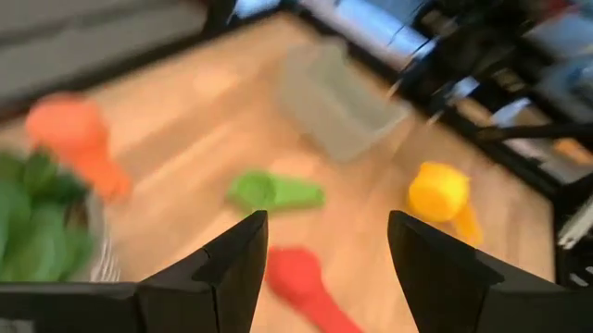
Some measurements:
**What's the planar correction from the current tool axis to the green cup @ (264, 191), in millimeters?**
You'd move 55 mm left and 101 mm down.

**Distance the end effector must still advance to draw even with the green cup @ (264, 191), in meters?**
Estimated 0.25 m.

